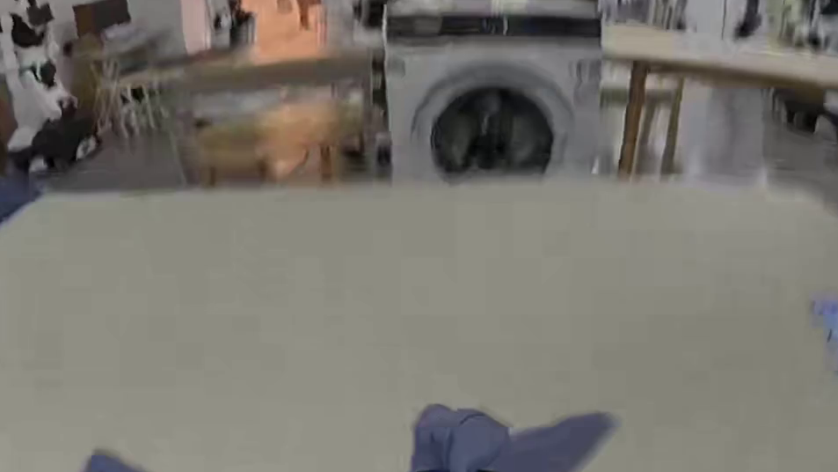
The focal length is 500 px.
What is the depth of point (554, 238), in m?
0.701
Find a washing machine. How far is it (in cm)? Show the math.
Location: (489, 77)
Edge pixels: (386, 86), (599, 86)
Apparent span = 599 − 386 = 213 px
Actual span ≈ 57.5 cm
Depth = focal length × actual span ÷ apparent span = 500 × 57.5 ÷ 213 = 135.0 cm
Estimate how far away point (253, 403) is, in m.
0.432
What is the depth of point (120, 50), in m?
3.737
